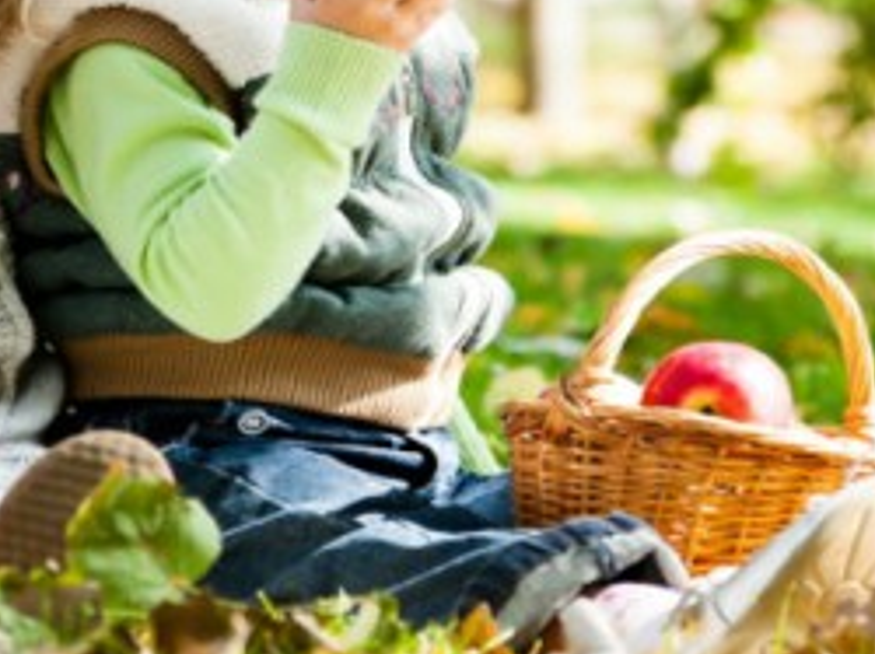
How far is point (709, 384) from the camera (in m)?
2.88
